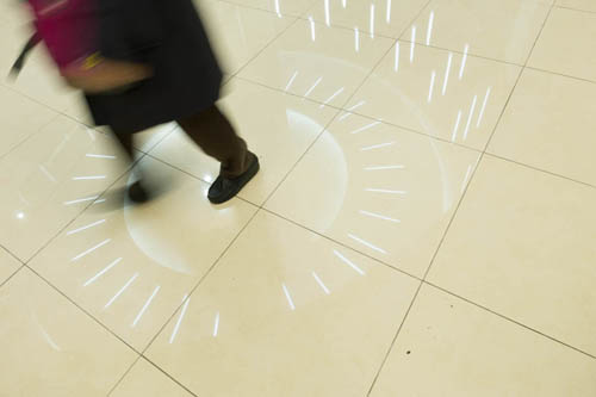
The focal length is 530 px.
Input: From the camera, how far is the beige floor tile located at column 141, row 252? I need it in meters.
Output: approximately 2.099 m
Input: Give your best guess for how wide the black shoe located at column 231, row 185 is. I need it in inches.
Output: approximately 4.0 in
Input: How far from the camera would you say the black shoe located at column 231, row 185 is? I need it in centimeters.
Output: approximately 220.6 cm
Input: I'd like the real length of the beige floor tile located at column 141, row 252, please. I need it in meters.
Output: approximately 0.776 m
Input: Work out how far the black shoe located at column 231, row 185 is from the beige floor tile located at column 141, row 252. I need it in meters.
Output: approximately 0.446 m
